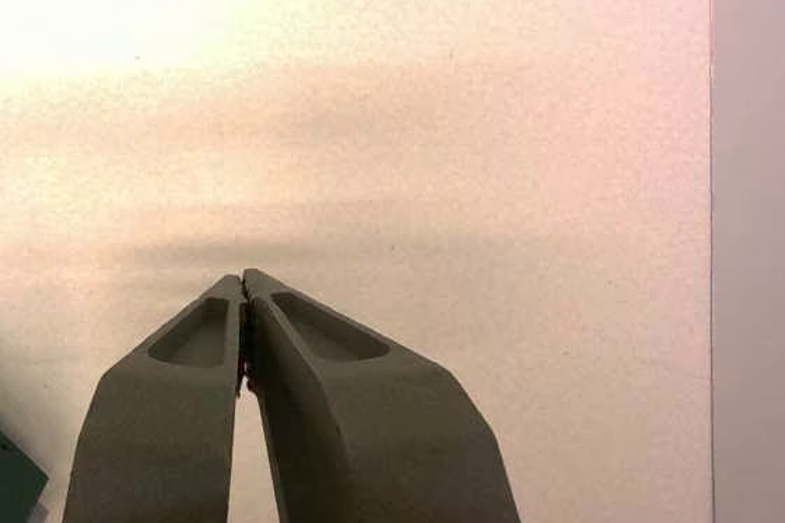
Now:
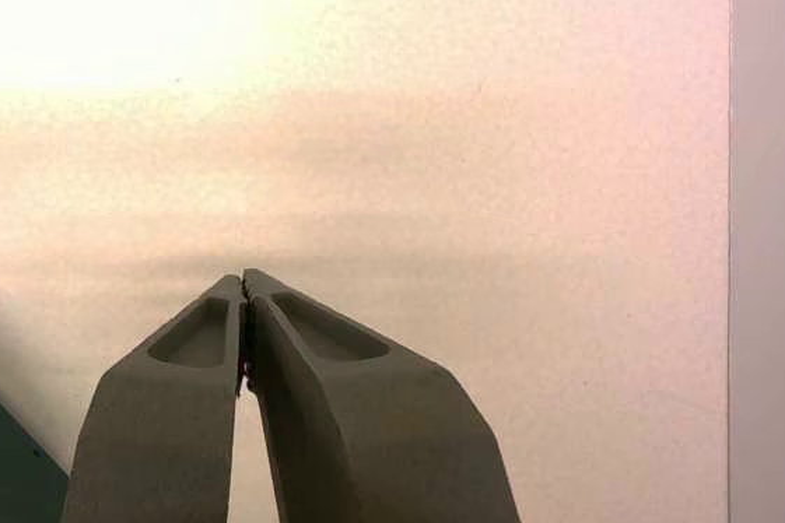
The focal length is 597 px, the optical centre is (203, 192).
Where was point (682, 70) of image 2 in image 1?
[660, 28]
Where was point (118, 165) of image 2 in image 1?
[78, 148]
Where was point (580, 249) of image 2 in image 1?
[558, 217]
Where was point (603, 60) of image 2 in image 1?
[579, 20]
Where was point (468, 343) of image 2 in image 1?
[446, 317]
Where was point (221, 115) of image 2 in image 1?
[184, 92]
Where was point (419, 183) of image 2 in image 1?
[391, 155]
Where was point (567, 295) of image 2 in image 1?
[546, 265]
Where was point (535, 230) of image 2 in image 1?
[512, 198]
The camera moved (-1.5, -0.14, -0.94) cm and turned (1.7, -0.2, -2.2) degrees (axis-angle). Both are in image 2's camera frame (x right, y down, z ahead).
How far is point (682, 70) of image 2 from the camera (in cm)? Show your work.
Same point in image 1: (660, 28)
Lens distortion: small
Without the rotation = (660, 28) rotated by (-1.7, 0.2, 2.2) degrees = (666, 64)
Parallax in x = 666 − 682 = -16 px
Pixels from centre = 666 − 203 = 463 px
Depth = (focal length × move right − pixels from centre × move ahead) ÷ parallax = (597 × (-1.5) − 463 × (-0.94)) ÷ (-16) = (-895.5 − (-435.22)) ÷ (-16) = -460.28 ÷ (-16) = 28.8 cm
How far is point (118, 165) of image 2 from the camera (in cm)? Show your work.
Same point in image 1: (78, 148)
Lens distortion: small
Without the rotation = (78, 148) rotated by (-1.7, 0.2, 2.2) degrees = (82, 161)
Parallax in x = 82 − 118 = -36 px
Pixels from centre = 82 − 203 = -121 px
Depth = (focal length × move right − pixels from centre × move ahead) ÷ parallax = (597 × (-1.5) − (-121) × (-0.94)) ÷ (-36) = (-895.5 − 113.74) ÷ (-36) = -1009.24 ÷ (-36) = 28.0 cm
